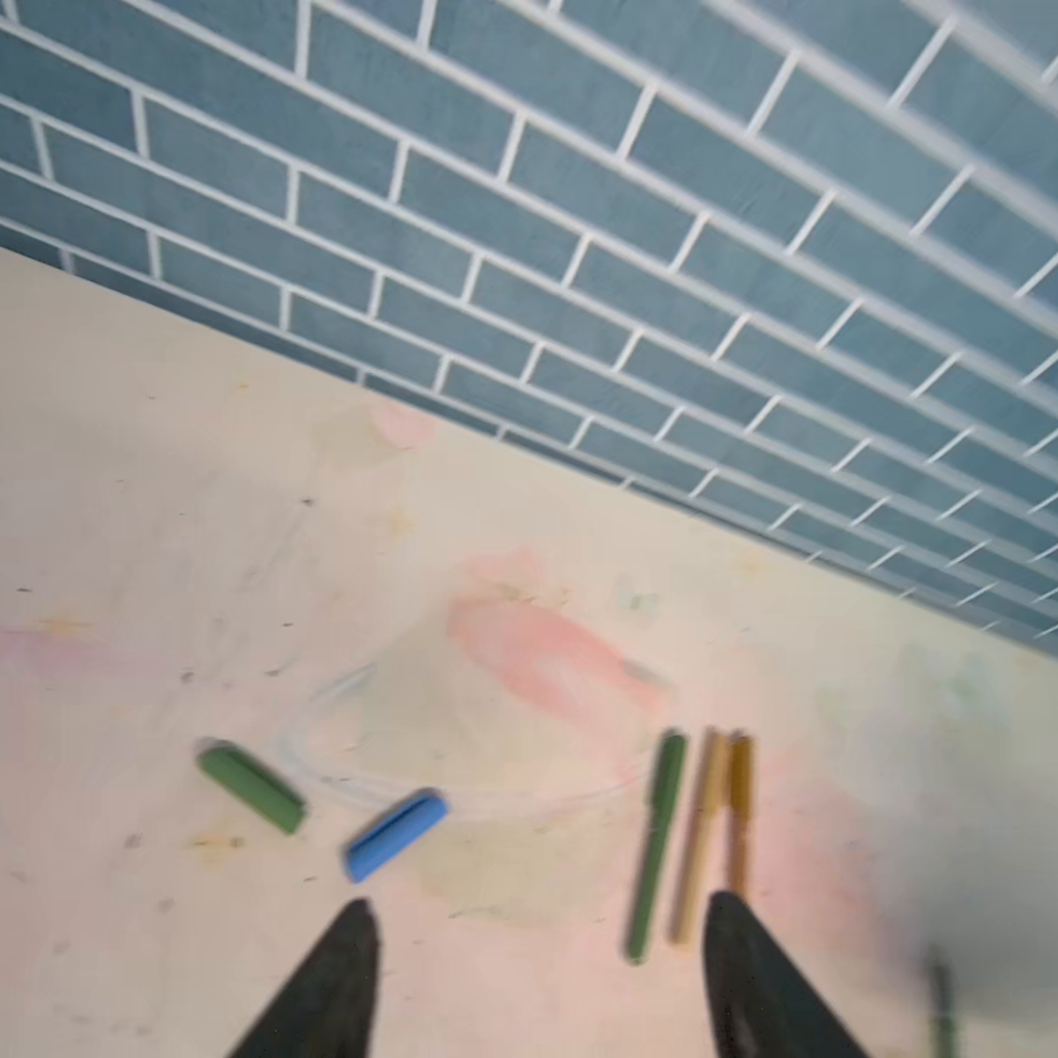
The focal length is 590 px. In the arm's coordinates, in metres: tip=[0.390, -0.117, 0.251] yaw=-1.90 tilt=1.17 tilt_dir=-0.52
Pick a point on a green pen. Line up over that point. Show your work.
Green pen: at (669, 762)
Spot straight below the gripper: (312, 1025)
Offset right in the image ~ 0.201 m
Offset up in the image ~ 0.138 m
Image right, in the arm's axes = (cos(yaw), sin(yaw)) = (cos(-1.90), sin(-1.90)) = (-0.323, -0.946)
Image up, in the arm's axes = (-sin(yaw), cos(yaw)) = (0.946, -0.323)
Move = offset right * image right + offset up * image up = 0.201 * (-0.323, -0.946) + 0.138 * (0.946, -0.323) = (0.066, -0.235) m
Target = tip + move = (0.390, -0.117) + (0.066, -0.235) = (0.456, -0.352) m
Distance to move = sqrt(0.066**2 + (-0.235)**2) = 0.244 m
Lined up to begin with (within 0.02 m)? 0.244 >= 0.02, so no
